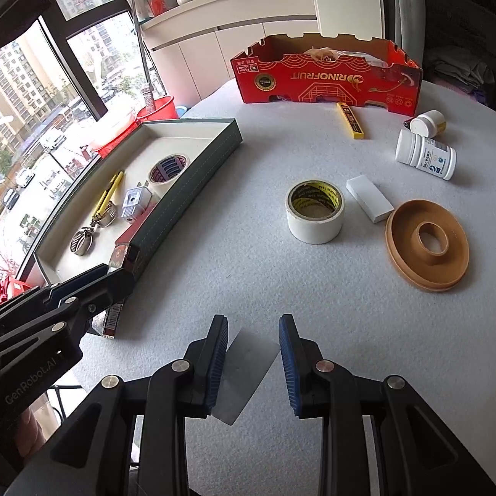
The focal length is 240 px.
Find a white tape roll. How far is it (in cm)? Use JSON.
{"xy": [313, 203], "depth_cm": 20.6}
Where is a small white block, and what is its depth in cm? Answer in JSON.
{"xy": [362, 188], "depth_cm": 19.2}
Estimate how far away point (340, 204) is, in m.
0.167
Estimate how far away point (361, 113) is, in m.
0.269
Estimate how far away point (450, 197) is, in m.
0.179
